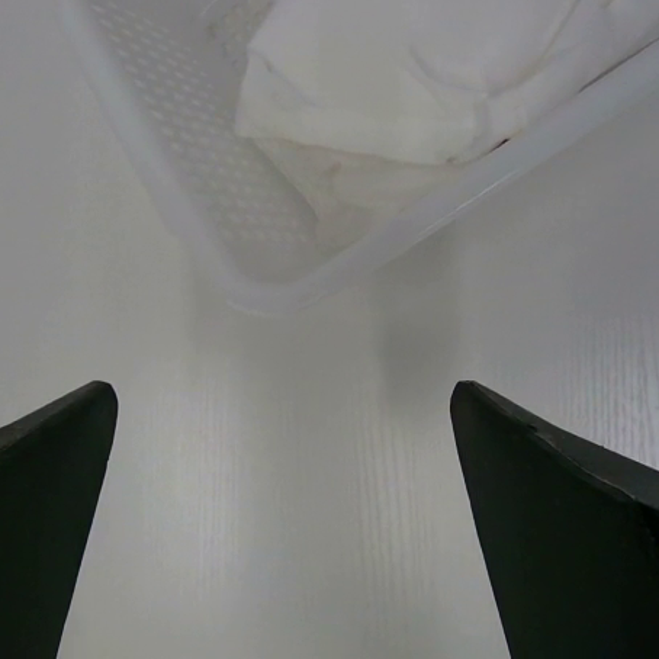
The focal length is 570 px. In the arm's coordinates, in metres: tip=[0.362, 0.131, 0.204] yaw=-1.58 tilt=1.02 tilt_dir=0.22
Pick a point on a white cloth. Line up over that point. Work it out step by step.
White cloth: pixel (412, 79)
Going straight down, the gripper lands at: (397, 383)
Offset right in the image ≈ 0.021 m
Offset up in the image ≈ 0.139 m
Image right, in the arm's axes = (cos(yaw), sin(yaw)) = (cos(-1.58), sin(-1.58)) = (-0.009, -1.000)
Image up, in the arm's axes = (-sin(yaw), cos(yaw)) = (1.000, -0.009)
Move = offset right × image right + offset up × image up = 0.021 × (-0.009, -1.000) + 0.139 × (1.000, -0.009) = (0.139, -0.022) m
New position = tip + move = (0.362, 0.131) + (0.139, -0.022) = (0.501, 0.109) m
Distance to move = √(0.139² + (-0.022)²) = 0.141 m
Lined up already (within 0.02 m)? 0.141 ≥ 0.02, so no
